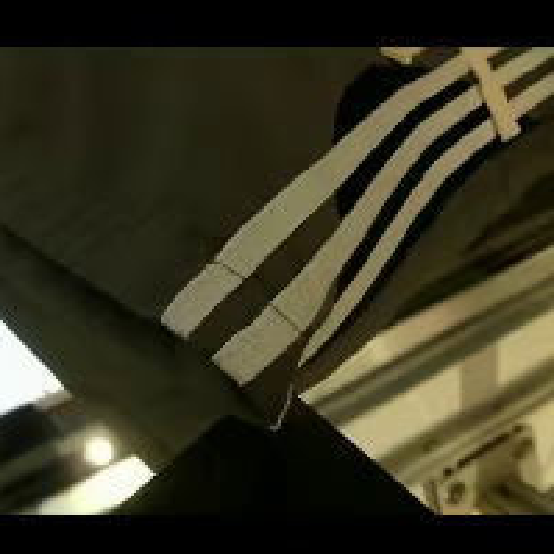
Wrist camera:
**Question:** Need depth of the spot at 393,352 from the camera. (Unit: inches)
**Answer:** 18.3 inches.

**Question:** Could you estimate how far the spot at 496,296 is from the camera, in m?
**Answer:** That's 0.498 metres.

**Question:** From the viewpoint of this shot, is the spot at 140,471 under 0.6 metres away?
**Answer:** yes

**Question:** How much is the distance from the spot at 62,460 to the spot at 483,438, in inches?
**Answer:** The distance is about 12.3 inches.

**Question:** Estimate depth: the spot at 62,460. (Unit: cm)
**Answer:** The camera is 36.9 centimetres from the spot at 62,460.

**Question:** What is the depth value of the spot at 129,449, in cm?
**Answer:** It's 38.8 centimetres away.

